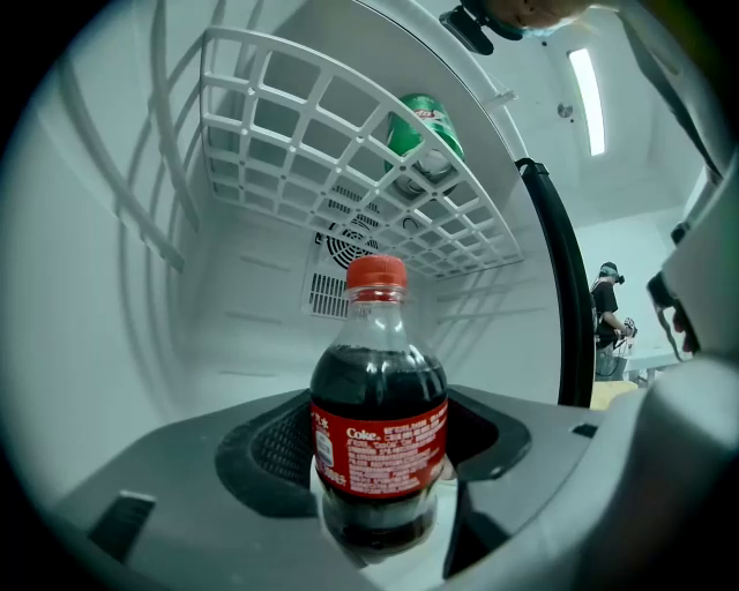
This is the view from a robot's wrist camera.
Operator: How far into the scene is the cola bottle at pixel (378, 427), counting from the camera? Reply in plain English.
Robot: It's 2.8 inches away.
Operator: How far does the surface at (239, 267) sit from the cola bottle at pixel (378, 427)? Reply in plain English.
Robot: Around 7.3 inches.
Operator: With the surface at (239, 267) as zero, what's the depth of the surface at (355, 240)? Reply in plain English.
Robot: About 2.3 inches further away.
